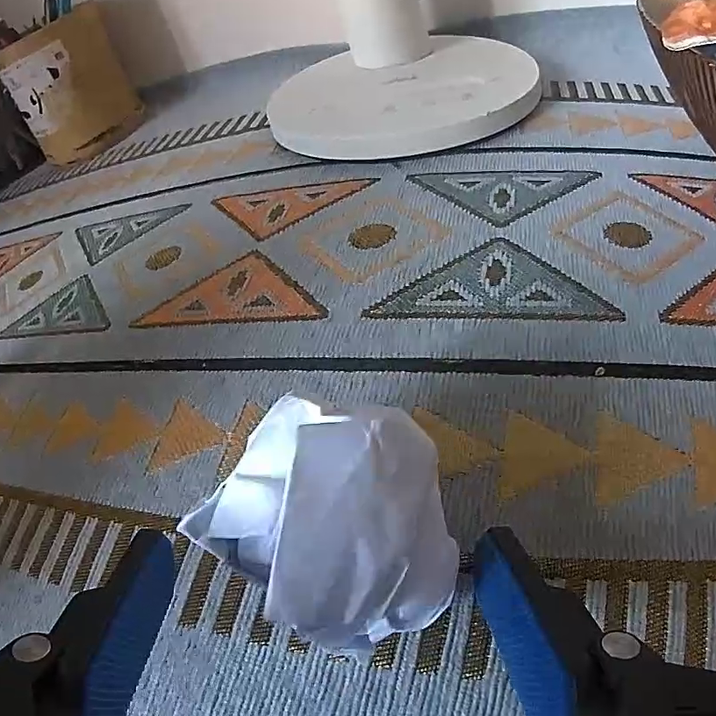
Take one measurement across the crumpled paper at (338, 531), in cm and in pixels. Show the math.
True size ≈ 4.9 cm
Endpoints: (268, 619), (422, 430)
Apparent size = √((422 − 268)² + (619 − 430)²) = 244 px
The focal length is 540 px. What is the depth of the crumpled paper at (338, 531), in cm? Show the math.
Distance from the camera = focal length × true size ÷ apparent size = 540 × 4.9 ÷ 244 = 10.8 cm
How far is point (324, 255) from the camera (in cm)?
21.7
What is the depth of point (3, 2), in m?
0.321
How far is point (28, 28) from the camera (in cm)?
34.0
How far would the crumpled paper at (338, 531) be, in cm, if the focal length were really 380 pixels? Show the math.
Distance from the camera = focal length × true size ÷ apparent size = 380 × 4.9 ÷ 244 = 7.6 cm
